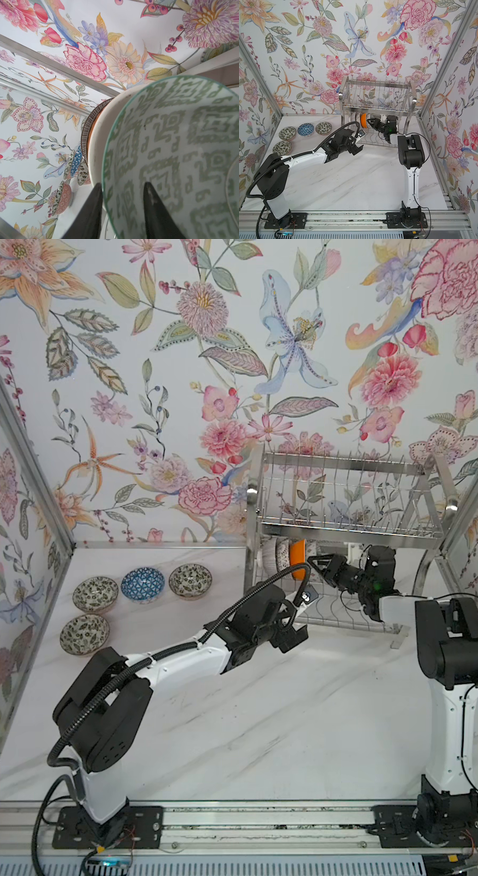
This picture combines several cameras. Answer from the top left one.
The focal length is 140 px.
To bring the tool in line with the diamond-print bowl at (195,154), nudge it right.
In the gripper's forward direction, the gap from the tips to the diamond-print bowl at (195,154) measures 1.4 in.
